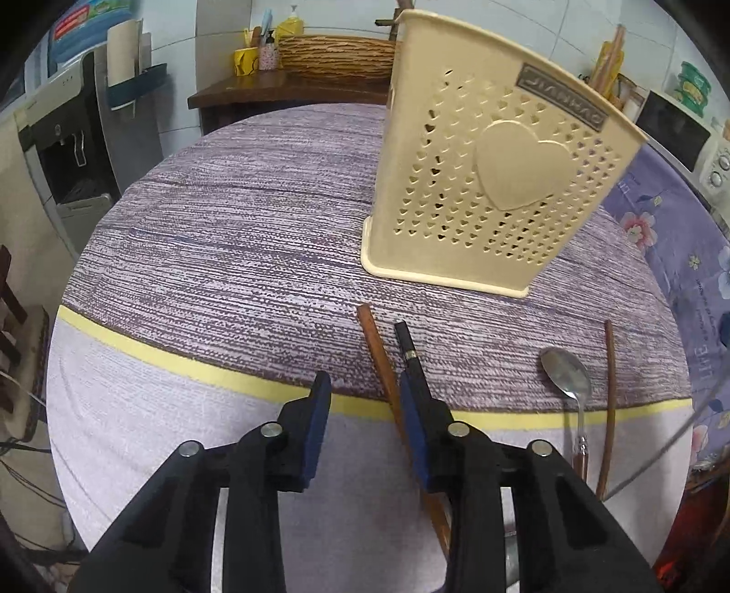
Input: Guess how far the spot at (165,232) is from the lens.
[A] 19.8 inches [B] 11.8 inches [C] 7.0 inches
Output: [C] 7.0 inches
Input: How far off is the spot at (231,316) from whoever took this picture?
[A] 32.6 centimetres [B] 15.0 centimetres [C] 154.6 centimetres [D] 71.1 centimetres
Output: [B] 15.0 centimetres
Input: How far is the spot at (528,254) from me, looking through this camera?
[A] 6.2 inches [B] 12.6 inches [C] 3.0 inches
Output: [A] 6.2 inches
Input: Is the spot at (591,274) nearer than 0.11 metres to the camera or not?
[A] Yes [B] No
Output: [B] No
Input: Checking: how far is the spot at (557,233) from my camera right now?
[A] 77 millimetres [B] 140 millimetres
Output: [B] 140 millimetres
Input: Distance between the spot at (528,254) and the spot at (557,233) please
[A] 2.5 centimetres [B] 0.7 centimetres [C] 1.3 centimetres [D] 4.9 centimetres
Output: [A] 2.5 centimetres
